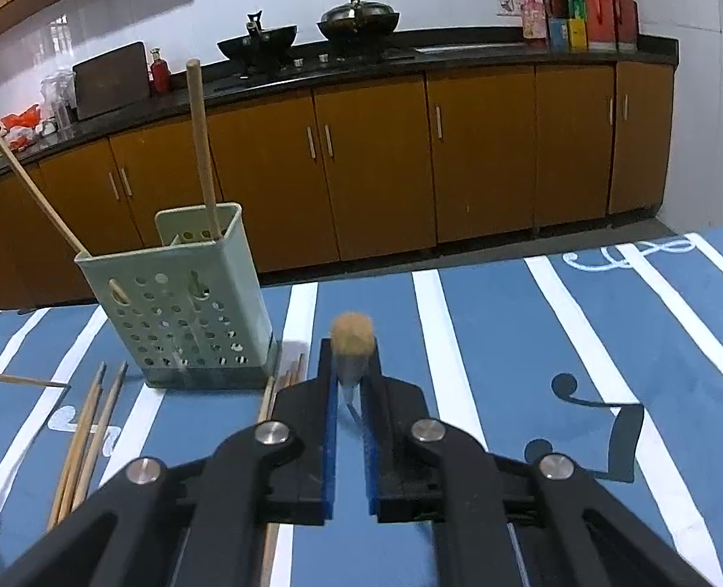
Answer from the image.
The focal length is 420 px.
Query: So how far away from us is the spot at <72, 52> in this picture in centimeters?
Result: Approximately 145 cm
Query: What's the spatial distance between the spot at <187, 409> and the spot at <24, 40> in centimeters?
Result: Approximately 238 cm
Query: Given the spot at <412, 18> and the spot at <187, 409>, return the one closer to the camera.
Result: The spot at <187, 409>
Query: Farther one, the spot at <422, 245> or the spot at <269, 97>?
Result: The spot at <422, 245>
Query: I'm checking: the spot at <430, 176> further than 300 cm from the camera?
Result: No
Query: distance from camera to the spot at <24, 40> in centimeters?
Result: Approximately 134 cm
